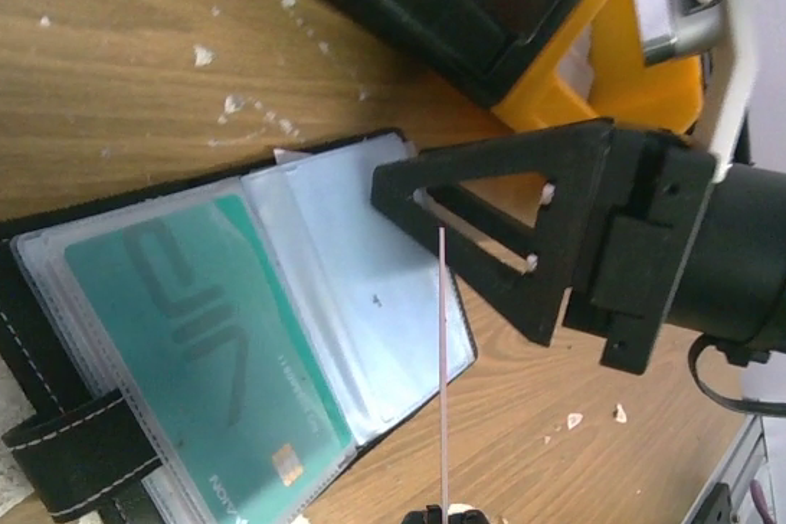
For the teal credit card near (209,350) versus the card holder near (85,452), the deeper object is the teal credit card.
The estimated length of the teal credit card near (209,350) is 90mm.
The teal credit card near (209,350) is approximately 52mm in width.
